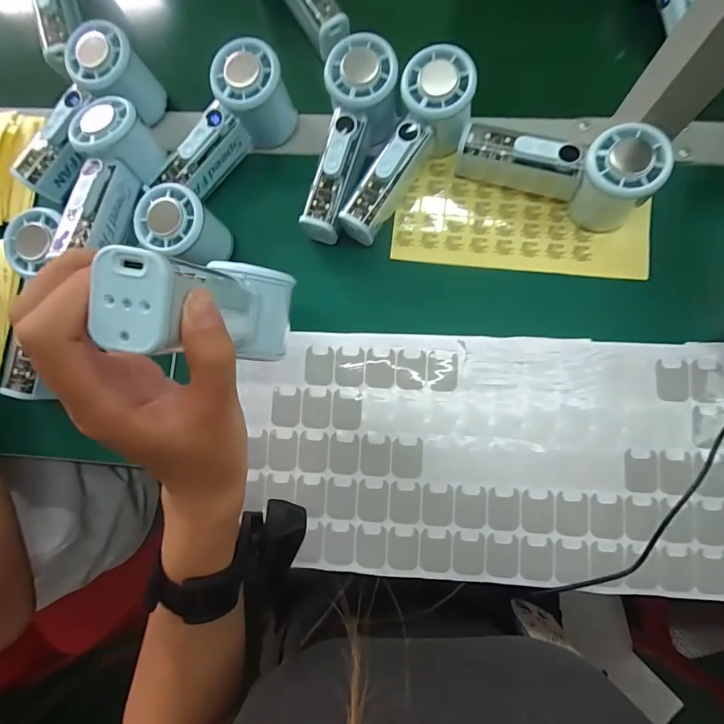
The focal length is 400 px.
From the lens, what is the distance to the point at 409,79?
321mm

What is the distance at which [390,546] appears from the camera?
32.2cm

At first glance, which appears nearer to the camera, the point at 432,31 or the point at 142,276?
the point at 142,276

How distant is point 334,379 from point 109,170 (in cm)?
24.7

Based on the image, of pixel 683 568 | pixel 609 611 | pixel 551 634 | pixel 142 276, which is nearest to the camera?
pixel 142 276

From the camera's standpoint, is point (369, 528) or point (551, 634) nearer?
point (369, 528)

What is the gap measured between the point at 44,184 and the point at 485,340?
1.364ft

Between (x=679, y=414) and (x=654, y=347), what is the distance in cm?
5.7

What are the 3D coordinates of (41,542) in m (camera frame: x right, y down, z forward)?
(-0.320, 0.181, 0.398)

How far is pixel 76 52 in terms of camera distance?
0.346 meters

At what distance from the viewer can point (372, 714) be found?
0.197 metres

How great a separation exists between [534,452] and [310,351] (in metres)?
0.207

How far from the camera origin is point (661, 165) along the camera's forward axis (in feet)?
0.939

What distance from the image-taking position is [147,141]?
1.161 ft

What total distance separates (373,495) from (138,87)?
415mm

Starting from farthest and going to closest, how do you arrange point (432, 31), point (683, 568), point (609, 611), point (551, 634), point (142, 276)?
point (609, 611)
point (432, 31)
point (551, 634)
point (683, 568)
point (142, 276)

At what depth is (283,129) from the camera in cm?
37.7

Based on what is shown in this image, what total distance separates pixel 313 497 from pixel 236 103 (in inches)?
13.05

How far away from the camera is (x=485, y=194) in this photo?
0.360 m

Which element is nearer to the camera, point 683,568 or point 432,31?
point 683,568

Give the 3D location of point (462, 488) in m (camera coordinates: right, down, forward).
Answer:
(0.083, 0.105, 0.322)

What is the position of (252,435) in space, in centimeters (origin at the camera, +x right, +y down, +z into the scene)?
(-9.5, 6.5, 34.4)

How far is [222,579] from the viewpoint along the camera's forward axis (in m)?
0.248
